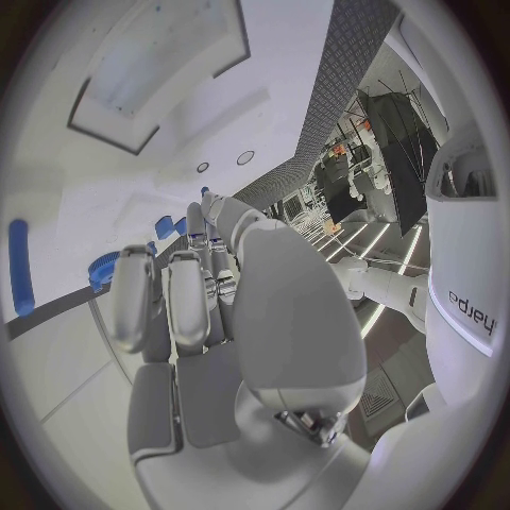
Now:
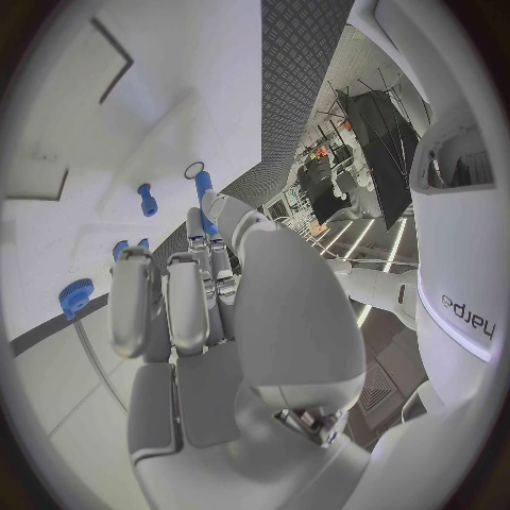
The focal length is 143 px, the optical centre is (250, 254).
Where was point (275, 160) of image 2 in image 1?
[304, 157]
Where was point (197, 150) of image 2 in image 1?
[253, 140]
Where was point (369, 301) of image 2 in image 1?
[382, 300]
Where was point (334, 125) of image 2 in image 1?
[353, 124]
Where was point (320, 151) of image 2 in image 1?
[339, 149]
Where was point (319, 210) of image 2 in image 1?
[334, 210]
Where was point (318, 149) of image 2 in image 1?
[337, 147]
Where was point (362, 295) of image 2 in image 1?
[376, 294]
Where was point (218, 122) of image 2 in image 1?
[275, 119]
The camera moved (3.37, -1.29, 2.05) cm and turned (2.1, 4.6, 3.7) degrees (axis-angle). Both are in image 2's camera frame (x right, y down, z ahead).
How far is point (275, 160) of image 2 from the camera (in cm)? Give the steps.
Match in image 1: (304, 157)
Lens distortion: too large to triangulate
Estimated depth ~ 25.7 cm
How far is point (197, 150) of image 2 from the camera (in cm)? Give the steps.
Match in image 1: (253, 140)
Lens distortion: too large to triangulate
Estimated depth ~ 10.8 cm
